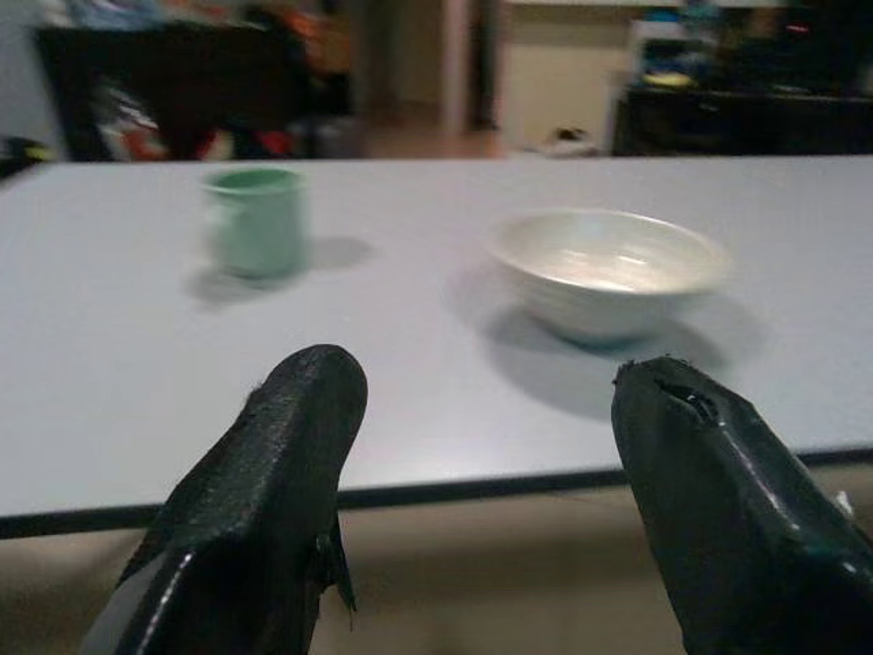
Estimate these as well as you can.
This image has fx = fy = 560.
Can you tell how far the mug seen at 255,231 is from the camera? 441 millimeters from the camera.
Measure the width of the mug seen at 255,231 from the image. It's about 74 millimeters across.
